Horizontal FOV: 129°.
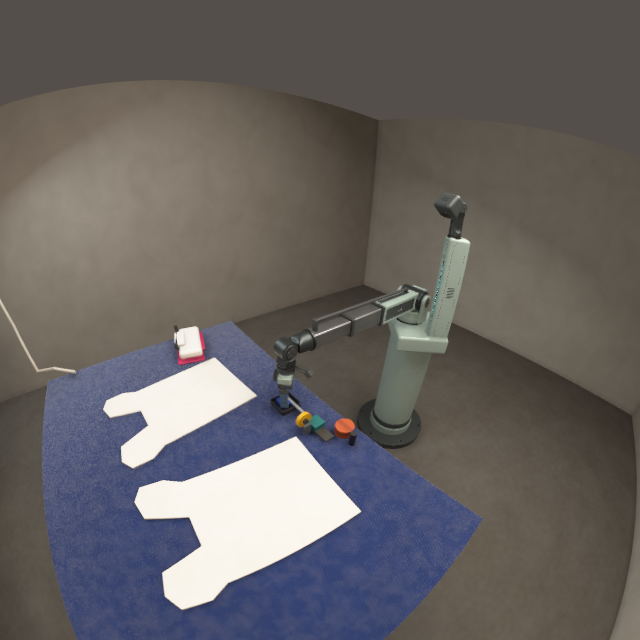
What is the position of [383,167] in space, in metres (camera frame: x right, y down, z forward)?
(0.901, -2.165, 3.554)

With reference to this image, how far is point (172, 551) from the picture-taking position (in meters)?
0.51

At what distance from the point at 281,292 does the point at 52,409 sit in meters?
2.83

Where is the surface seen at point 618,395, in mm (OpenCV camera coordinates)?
(3363, 851, 1823)

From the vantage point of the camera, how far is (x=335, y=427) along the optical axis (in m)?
0.96

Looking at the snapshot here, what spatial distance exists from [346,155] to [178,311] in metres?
2.78

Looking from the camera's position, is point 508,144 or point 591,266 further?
point 508,144

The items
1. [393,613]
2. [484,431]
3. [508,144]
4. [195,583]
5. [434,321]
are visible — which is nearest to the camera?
[393,613]

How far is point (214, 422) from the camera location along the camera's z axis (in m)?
0.97

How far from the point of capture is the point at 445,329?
4.363 feet

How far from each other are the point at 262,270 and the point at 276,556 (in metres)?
2.90

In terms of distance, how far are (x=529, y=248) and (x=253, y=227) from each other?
3.03m

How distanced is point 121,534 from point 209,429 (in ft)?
1.68

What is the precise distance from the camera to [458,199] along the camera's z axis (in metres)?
1.01

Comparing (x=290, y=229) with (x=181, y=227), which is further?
(x=290, y=229)

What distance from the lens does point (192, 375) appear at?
118.9 centimetres

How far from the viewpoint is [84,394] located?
0.97 metres

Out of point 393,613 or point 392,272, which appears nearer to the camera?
point 393,613

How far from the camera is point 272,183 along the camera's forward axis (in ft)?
9.09

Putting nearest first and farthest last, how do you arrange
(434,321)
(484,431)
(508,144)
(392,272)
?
(434,321) < (484,431) < (508,144) < (392,272)

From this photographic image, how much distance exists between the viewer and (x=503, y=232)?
8.604 feet

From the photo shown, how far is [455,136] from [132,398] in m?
3.87

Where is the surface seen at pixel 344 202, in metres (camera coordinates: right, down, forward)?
(0.327, -1.568, 3.552)
